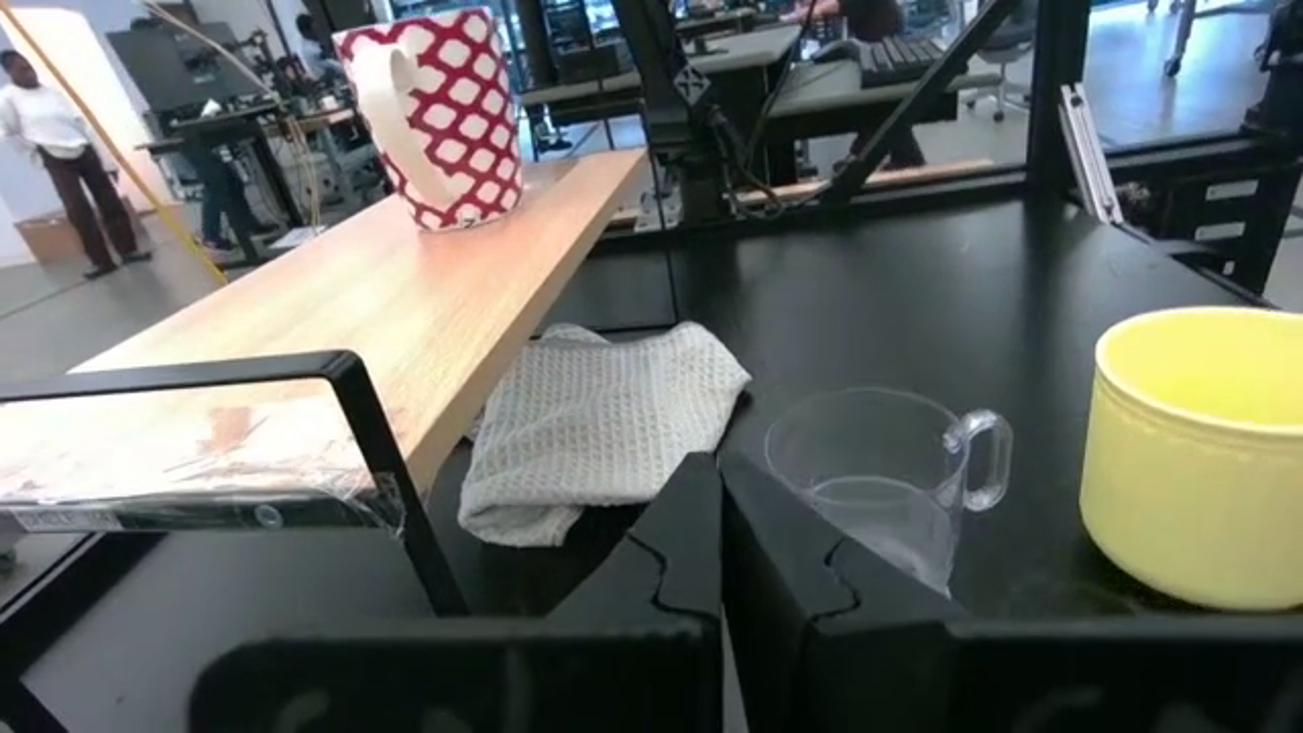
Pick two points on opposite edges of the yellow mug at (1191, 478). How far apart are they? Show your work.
Actual size ≈ 11.2 cm
Endpoints: (1191, 308), (1191, 601)
Apparent size = 601 - 308 = 293 px
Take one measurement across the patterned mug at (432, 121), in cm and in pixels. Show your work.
Actual size ≈ 7.5 cm
Endpoints: (373, 136), (511, 102)
Apparent size = √((511 - 373)² + (136 - 102)²) = 142 px
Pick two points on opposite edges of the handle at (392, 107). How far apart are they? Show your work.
Actual size ≈ 7.5 cm
Endpoints: (374, 47), (421, 198)
Apparent size = √((421 - 374)² + (198 - 47)²) = 158 px
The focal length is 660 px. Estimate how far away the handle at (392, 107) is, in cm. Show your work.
Depth = focal length × actual size / apparent size = 660 × 7.5 / 158 = 31.3 cm
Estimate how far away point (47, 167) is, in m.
3.790
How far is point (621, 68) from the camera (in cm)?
114.1
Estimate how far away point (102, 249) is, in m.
4.037
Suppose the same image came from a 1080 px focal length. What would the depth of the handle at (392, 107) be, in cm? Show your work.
Depth = focal length × actual size / apparent size = 1080 × 7.5 / 158 = 51.3 cm
